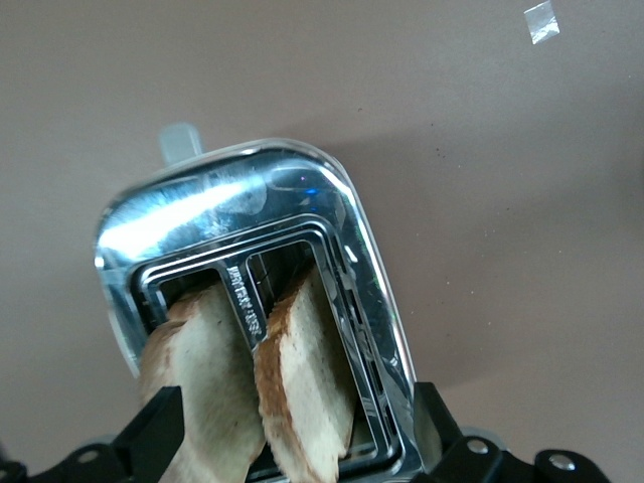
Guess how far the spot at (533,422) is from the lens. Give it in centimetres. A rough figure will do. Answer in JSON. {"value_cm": 44}
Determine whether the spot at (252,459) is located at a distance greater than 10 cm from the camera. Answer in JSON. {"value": true}
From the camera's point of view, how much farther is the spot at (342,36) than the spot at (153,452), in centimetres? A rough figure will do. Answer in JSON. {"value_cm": 23}
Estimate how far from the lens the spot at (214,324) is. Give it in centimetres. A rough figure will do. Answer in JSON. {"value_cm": 23}
